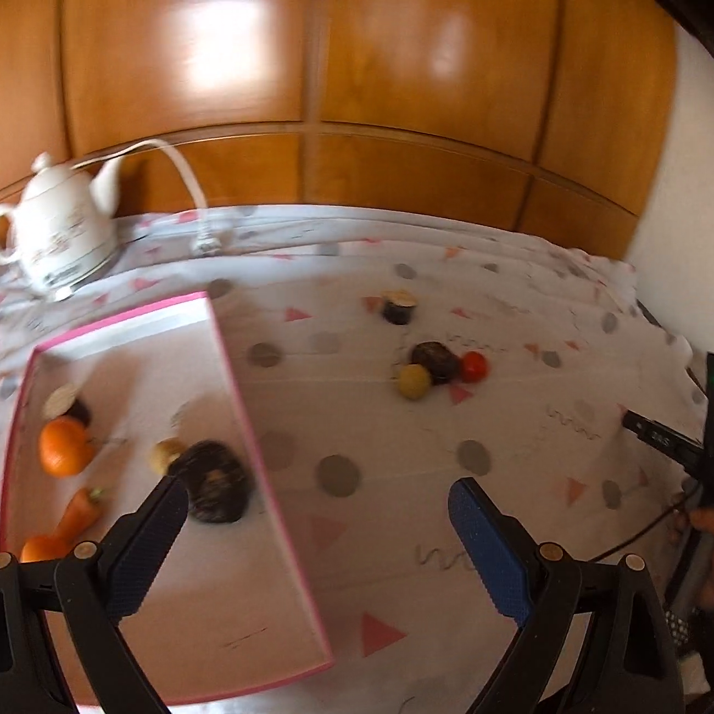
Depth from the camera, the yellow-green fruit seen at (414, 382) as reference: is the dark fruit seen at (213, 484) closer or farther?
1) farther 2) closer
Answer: 2) closer
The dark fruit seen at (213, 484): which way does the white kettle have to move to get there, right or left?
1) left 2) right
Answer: 2) right
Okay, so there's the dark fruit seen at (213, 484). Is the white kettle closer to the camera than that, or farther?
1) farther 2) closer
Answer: 1) farther
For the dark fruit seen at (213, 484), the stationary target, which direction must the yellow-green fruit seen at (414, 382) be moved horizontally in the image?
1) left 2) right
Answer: 1) left
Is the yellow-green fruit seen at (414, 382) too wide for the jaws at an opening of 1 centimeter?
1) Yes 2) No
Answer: 1) Yes
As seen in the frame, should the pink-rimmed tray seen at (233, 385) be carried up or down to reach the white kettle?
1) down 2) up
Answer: 2) up
